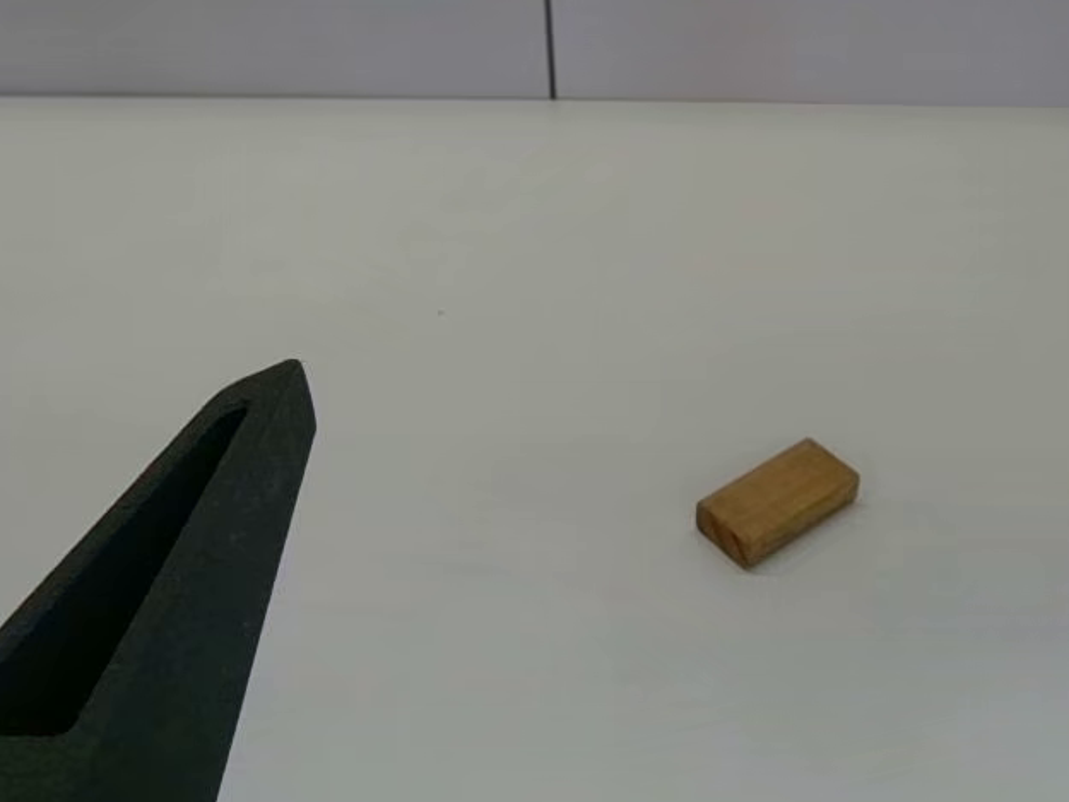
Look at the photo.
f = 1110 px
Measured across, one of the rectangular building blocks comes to thirty-four millimetres.
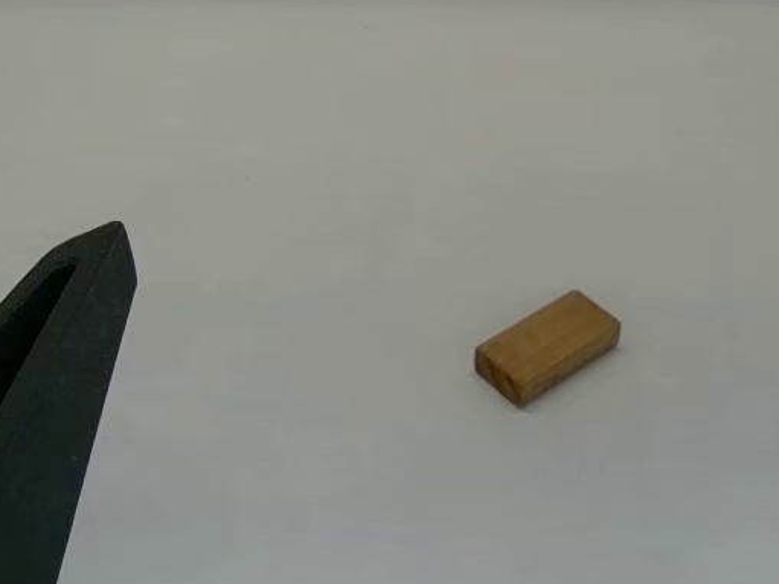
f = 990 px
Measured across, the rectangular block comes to thirty-three millimetres.
